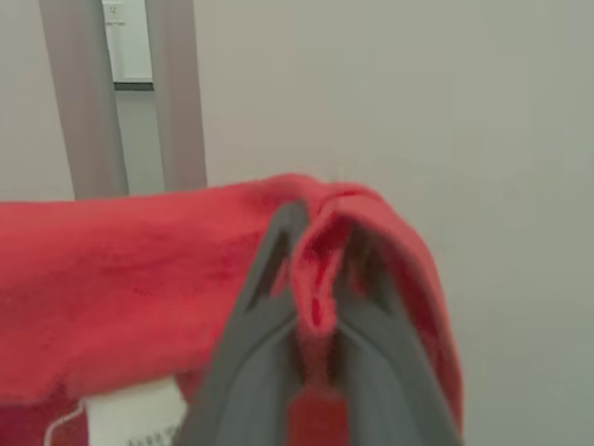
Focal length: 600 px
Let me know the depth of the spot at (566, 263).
460 mm
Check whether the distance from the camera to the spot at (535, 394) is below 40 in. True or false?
true
